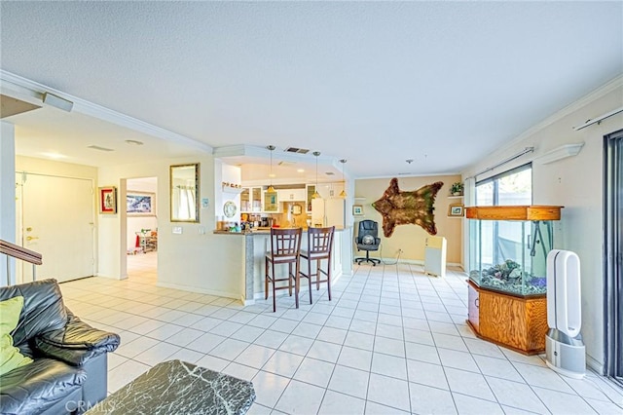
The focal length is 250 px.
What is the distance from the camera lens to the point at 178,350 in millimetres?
2461

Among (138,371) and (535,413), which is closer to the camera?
(535,413)

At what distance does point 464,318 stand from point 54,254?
22.4 feet

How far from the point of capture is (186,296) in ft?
13.1

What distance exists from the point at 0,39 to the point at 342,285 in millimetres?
4613

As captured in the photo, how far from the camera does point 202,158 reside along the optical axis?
4.08m

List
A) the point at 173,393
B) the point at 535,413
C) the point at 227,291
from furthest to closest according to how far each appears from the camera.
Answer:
1. the point at 227,291
2. the point at 535,413
3. the point at 173,393

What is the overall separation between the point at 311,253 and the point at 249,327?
131 cm

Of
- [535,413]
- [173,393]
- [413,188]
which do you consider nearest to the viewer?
[173,393]

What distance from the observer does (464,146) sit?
3816 millimetres

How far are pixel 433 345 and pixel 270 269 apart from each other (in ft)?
7.91

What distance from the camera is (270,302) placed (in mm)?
3738

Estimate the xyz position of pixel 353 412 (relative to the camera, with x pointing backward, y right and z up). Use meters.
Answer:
(-1.70, 0.29, -1.39)

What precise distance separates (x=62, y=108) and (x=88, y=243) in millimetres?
4213

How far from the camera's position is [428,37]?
55.6 inches

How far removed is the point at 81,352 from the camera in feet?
5.20

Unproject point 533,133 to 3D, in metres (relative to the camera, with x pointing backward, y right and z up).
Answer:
(-2.98, 2.65, 0.88)

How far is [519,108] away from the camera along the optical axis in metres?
2.42

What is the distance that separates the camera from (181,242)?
4293mm

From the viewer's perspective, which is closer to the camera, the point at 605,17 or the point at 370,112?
the point at 605,17

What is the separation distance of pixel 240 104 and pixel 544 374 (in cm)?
353

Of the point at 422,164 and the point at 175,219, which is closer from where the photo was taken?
the point at 175,219

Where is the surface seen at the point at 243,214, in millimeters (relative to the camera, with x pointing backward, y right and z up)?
(-7496, -2028, -219)
